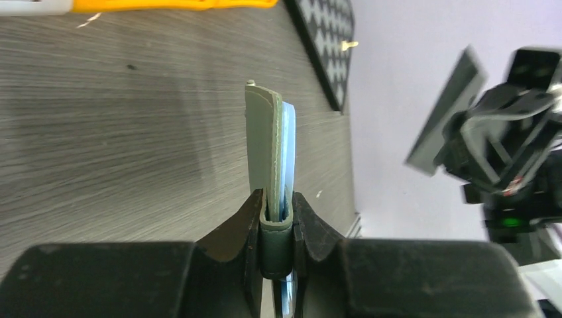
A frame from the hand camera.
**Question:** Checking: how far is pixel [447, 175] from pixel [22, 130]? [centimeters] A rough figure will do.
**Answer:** ~80 centimeters

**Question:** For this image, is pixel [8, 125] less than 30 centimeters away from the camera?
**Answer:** yes

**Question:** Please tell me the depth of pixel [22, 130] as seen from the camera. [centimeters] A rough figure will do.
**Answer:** ~15 centimeters

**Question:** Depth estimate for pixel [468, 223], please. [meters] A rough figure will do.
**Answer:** ~0.72 meters

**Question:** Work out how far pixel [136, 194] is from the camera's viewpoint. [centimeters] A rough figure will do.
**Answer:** ~21 centimeters

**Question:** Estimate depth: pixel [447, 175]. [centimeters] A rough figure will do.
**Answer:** ~72 centimeters

